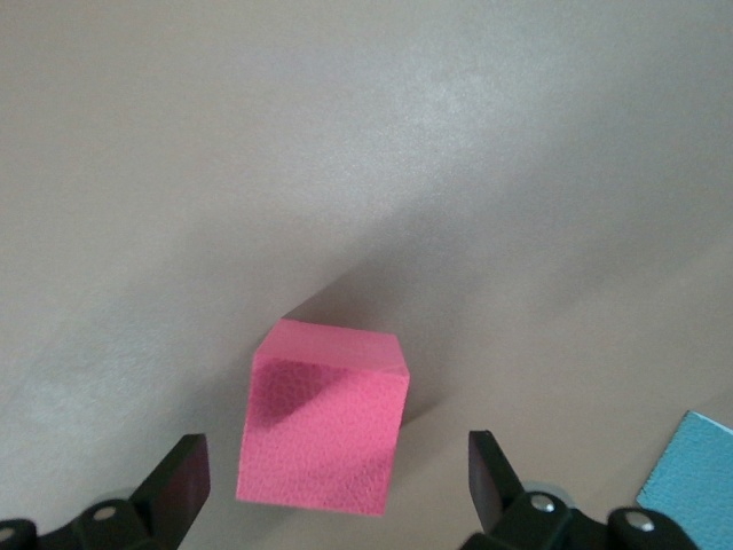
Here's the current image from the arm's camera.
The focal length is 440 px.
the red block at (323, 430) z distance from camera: 17.1 centimetres.
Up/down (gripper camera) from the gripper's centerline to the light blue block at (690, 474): Down.
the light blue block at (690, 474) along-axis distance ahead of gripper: 5.2 centimetres.
